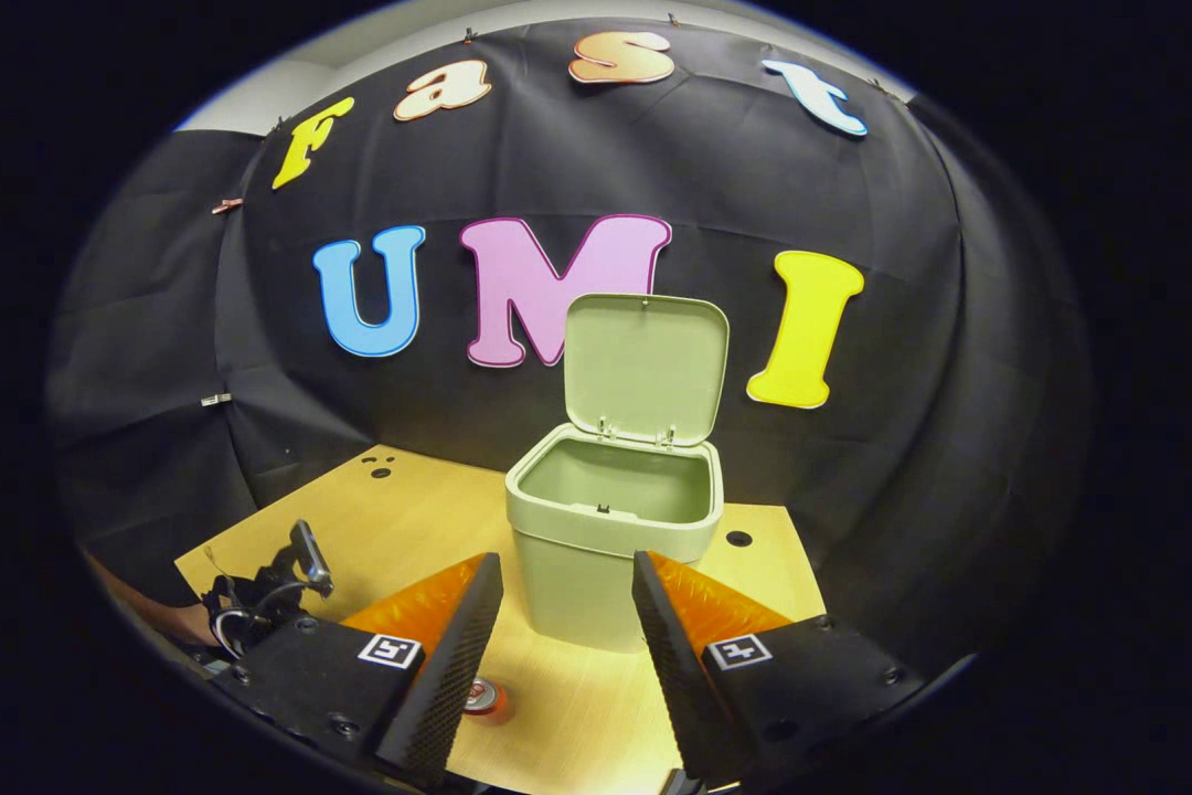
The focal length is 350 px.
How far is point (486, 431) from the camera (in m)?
0.743
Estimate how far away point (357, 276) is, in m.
0.596
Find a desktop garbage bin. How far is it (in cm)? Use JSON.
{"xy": [617, 481], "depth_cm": 49.1}
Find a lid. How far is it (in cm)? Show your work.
Position in the image: (647, 340)
Edge pixels: (565, 357), (723, 376)
Size in pixels = √((723 − 565)² + (376 − 357)²) = 159 px
Real size ≈ 19.6 cm
Distance = focal length × real size ÷ size in pixels = 350 × 19.6 ÷ 159 = 43.1 cm
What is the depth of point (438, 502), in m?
0.685
